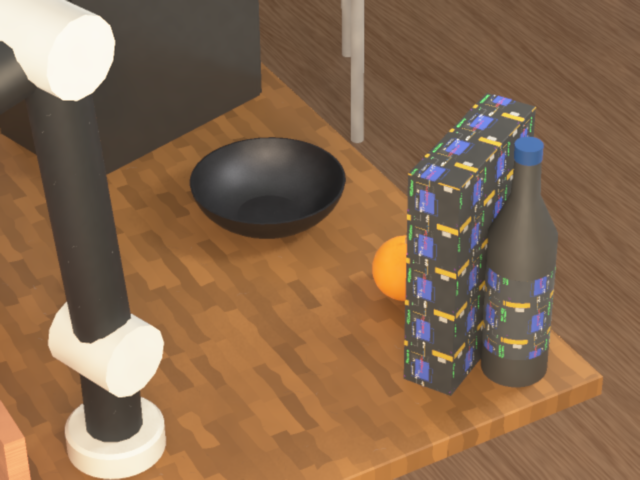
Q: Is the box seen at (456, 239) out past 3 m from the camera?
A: no
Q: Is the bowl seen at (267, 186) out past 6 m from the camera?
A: no
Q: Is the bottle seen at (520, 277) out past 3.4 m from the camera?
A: no
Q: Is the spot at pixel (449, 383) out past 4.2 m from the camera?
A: no
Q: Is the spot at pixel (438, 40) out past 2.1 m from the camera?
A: yes
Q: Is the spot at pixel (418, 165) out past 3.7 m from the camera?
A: no
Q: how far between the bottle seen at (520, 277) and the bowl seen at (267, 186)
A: 0.51 m
